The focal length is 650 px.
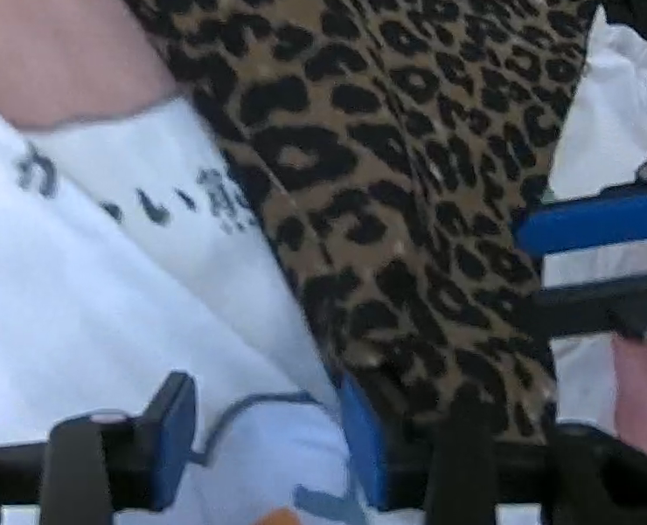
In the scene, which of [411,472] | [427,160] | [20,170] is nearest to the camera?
[411,472]

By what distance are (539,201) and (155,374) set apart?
6.60 inches

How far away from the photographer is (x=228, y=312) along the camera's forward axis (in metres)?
0.179

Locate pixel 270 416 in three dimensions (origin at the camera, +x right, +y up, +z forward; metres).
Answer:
(-0.014, -0.043, 0.178)

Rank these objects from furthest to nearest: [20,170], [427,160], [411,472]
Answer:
[427,160] → [20,170] → [411,472]

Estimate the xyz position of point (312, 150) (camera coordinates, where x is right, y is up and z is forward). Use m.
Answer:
(-0.003, 0.032, 0.186)

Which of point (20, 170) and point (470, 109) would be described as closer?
point (20, 170)

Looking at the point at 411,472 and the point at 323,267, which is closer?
the point at 411,472

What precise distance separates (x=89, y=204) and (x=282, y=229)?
5.5 centimetres

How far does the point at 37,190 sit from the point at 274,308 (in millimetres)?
75

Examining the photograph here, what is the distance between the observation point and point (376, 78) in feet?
0.676

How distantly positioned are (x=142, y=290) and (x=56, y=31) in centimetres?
8.0

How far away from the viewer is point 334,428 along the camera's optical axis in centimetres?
18.7

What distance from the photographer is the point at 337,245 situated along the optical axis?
0.184 m

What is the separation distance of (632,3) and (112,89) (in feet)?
1.157

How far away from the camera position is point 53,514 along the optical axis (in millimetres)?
69

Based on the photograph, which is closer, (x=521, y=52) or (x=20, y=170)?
(x=20, y=170)

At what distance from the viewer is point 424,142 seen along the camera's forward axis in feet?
0.748

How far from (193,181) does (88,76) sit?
0.043 meters

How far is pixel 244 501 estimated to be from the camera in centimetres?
16.8

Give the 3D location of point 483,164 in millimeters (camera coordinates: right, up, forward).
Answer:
(61, 37, 241)

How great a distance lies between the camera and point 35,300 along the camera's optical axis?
0.482 feet

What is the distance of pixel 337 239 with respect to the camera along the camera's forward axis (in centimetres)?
18.4
